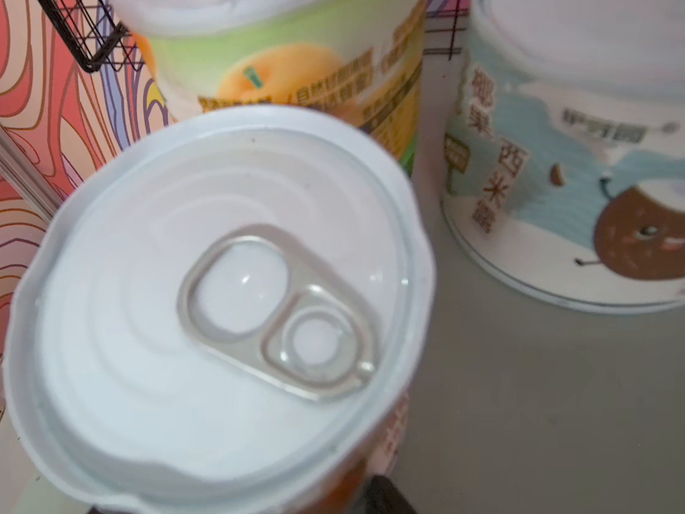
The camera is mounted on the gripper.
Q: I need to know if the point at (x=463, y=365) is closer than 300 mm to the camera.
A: yes
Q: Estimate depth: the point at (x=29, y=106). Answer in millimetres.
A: 477 mm
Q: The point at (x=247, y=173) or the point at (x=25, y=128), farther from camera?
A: the point at (x=25, y=128)
